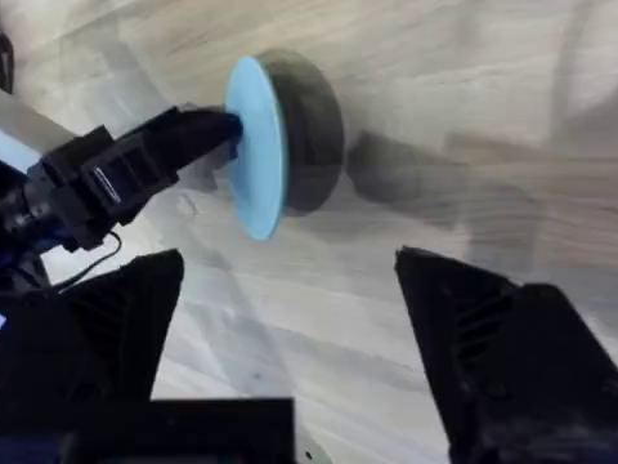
- Let me check the distance from the point at [344, 29] to the point at [321, 142]. I need it in mm.
- 68 millimetres.
- Would you say the point at [403, 128] is behind the point at [603, 248], depth-wise, from the camera's view? Reply YES or NO.
- YES.
- Camera distance of the point at [171, 217] (mm)?
- 440 millimetres.
- The point at [344, 29] is how far from the camera (mm)?
- 259 millimetres.
